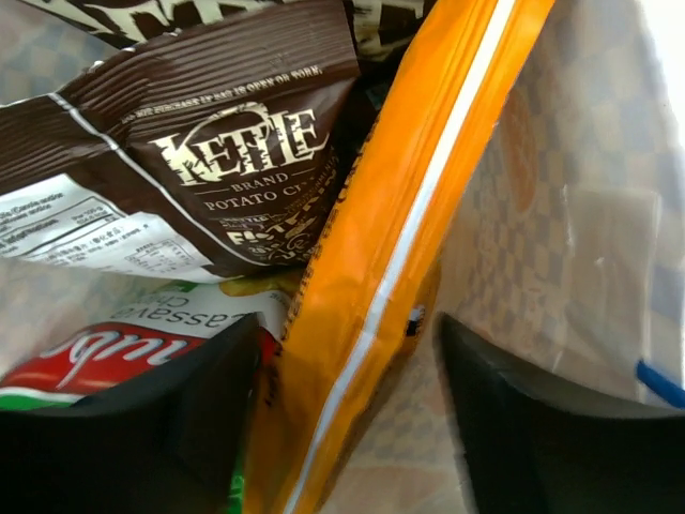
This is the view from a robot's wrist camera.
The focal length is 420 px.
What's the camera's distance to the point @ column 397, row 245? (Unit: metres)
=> 0.097
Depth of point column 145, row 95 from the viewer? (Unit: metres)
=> 0.122
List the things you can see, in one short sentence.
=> There are brown Kettle potato chip bags, an orange packet with a pale stripe, a red and green cassava chip packet, a translucent plastic bag and two dark gripper fingers.
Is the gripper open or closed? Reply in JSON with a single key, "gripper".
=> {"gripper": "open"}
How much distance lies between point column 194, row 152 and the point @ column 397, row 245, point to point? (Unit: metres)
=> 0.078
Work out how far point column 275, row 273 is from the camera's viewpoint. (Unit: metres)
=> 0.245
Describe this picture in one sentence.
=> Two dark gripper fingers reach into a translucent plastic bag that holds several snack packets, with a shiny orange one in front.
